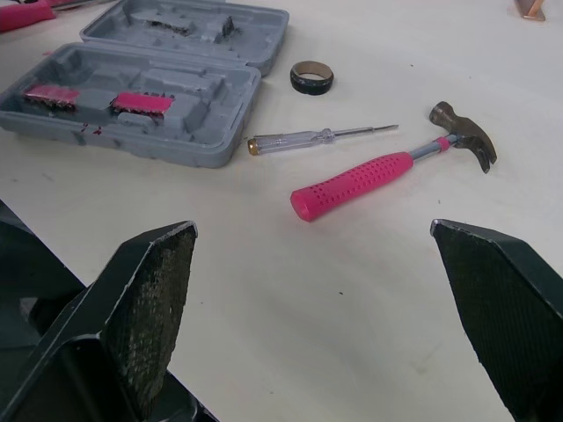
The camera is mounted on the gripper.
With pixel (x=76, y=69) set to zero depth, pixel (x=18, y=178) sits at -85 millimeters.
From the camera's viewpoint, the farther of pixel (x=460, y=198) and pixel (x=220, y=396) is pixel (x=460, y=198).
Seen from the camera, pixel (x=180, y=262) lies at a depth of 89 millimeters.
